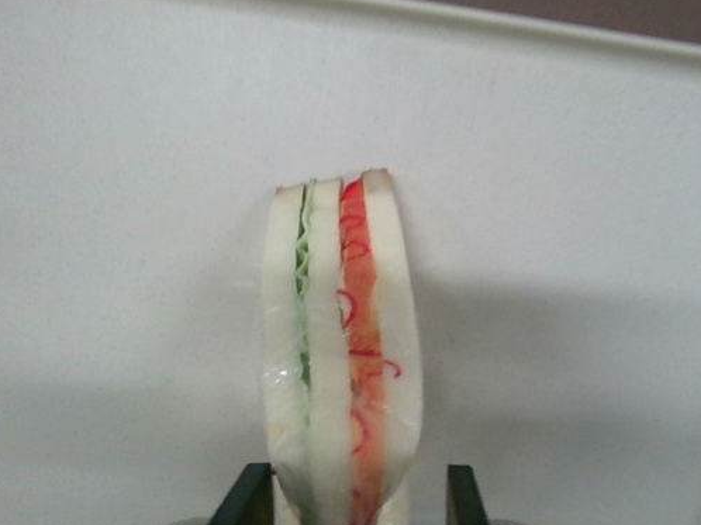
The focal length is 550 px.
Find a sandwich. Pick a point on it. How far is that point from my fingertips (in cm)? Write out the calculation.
Where the fingertips would meet: at (361, 489), depth ≈ 16.3 cm
Sandwich: at (344, 377), depth ≈ 15.7 cm
Ahead = object depth - fingertip depth = 15.7 - 16.3 = -0.6 cm
Right of the fingertips ≈ -0.5 cm
Down from the fingertips ≈ -3.4 cm
Straight-line distance = √(ahead² + right² + down²) = √((-0.6)² + (-0.5)² + (-3.4)²) = 3.5 cm
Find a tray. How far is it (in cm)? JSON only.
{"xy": [624, 224], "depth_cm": 22.7}
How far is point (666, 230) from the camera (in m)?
0.228
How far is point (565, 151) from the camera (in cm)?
21.9
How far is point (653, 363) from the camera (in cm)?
24.2
